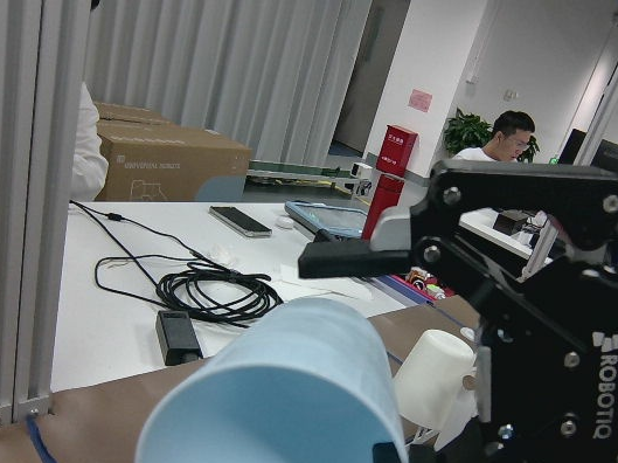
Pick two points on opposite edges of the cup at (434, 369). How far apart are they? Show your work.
True size ≈ 9.7 cm
Edge pixels: (409, 419), (452, 335)
Apparent size = √((452 - 409)² + (419 - 335)²) = 94 px
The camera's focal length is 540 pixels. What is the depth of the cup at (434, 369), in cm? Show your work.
Depth = focal length × true size / apparent size = 540 × 9.7 / 94 = 55.7 cm
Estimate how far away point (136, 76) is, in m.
3.415
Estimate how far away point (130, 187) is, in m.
2.754
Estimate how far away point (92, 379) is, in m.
0.690
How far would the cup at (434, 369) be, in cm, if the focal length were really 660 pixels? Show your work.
Depth = focal length × true size / apparent size = 660 × 9.7 / 94 = 68.1 cm
